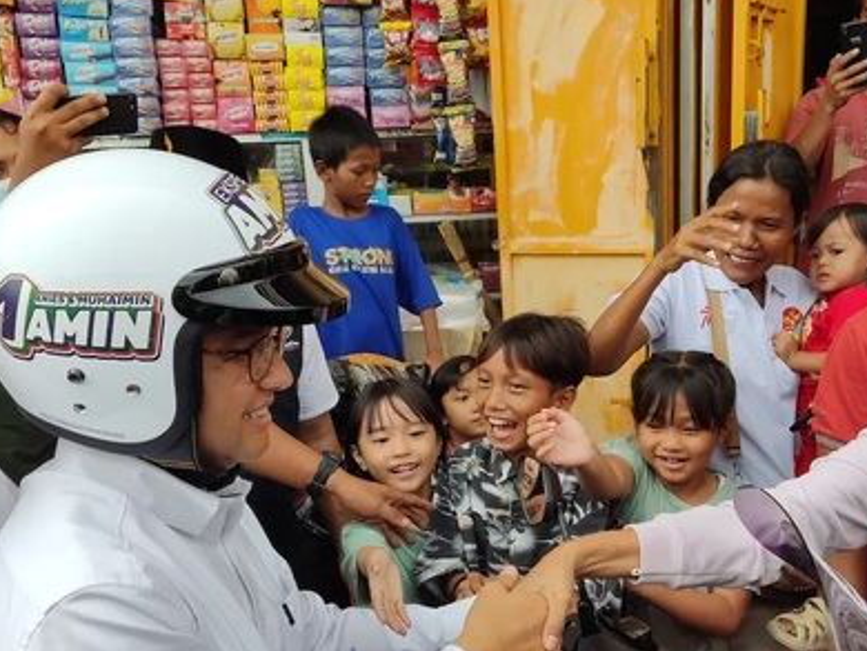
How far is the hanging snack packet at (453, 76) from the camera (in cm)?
428.1
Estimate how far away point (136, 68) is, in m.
4.582
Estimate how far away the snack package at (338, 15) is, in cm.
455.9
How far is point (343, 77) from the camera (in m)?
4.645
